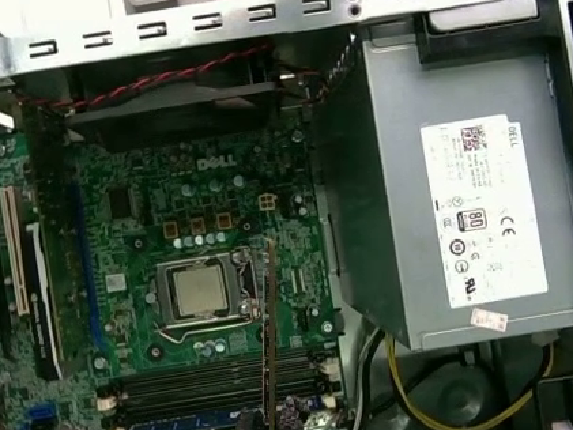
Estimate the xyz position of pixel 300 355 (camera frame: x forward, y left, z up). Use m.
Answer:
(0.367, -0.009, -0.096)

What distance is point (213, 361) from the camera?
36.2cm

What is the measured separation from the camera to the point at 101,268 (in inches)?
14.08

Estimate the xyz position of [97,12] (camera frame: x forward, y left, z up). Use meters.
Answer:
(0.373, 0.134, 0.144)

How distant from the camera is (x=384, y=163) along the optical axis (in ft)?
0.765

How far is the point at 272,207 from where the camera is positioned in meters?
0.364

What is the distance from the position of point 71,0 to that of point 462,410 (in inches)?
15.75

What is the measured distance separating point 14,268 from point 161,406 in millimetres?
134

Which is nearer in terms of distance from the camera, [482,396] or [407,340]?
[407,340]

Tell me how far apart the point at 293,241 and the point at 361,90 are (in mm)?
148

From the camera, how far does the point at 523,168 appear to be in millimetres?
238

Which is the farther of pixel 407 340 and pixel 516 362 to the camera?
pixel 516 362

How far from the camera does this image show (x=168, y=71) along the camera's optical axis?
221 mm

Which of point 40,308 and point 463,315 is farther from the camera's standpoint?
point 40,308

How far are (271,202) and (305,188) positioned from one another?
2.7 centimetres

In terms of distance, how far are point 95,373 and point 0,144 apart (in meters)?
0.170

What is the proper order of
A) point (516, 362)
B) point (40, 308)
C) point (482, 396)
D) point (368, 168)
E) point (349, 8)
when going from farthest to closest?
point (482, 396), point (516, 362), point (40, 308), point (368, 168), point (349, 8)

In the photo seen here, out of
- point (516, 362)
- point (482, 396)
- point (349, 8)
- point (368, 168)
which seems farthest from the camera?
point (482, 396)

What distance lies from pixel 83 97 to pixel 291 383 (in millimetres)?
232

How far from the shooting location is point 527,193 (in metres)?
0.238

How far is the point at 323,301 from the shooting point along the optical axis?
37.1 cm

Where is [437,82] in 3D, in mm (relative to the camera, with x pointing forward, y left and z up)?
(236, -63, 56)

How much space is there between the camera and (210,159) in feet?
1.200
